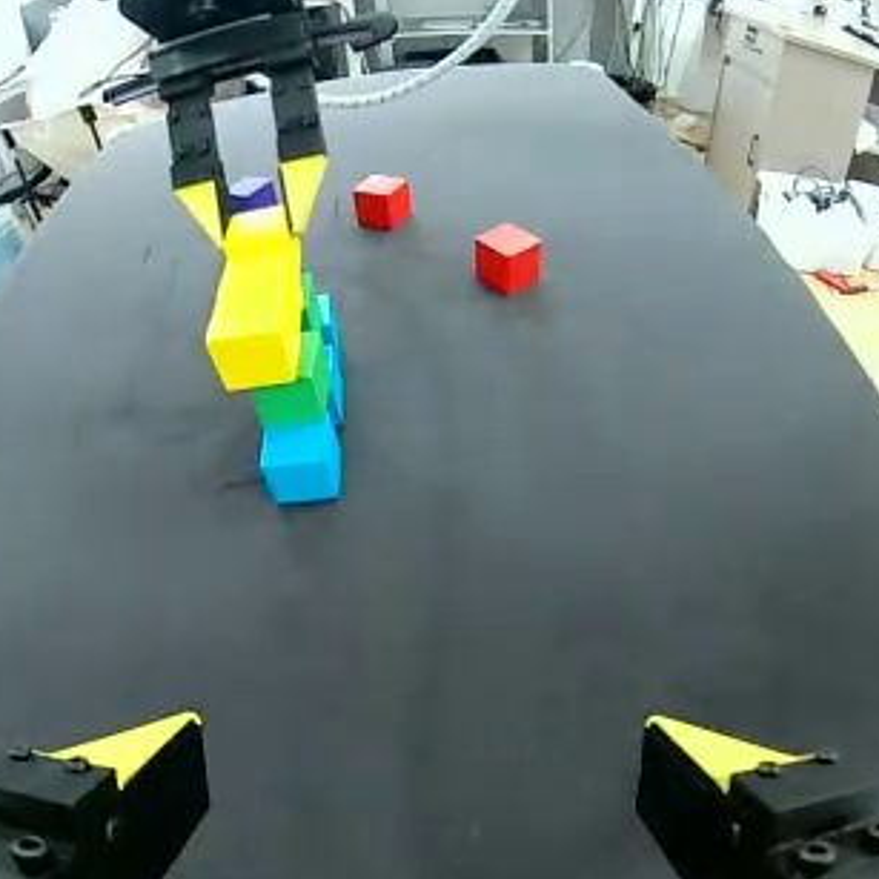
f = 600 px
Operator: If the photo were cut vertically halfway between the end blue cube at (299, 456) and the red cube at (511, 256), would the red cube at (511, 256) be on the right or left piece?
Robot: right
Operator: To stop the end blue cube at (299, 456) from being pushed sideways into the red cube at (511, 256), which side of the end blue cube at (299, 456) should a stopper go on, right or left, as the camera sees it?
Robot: right
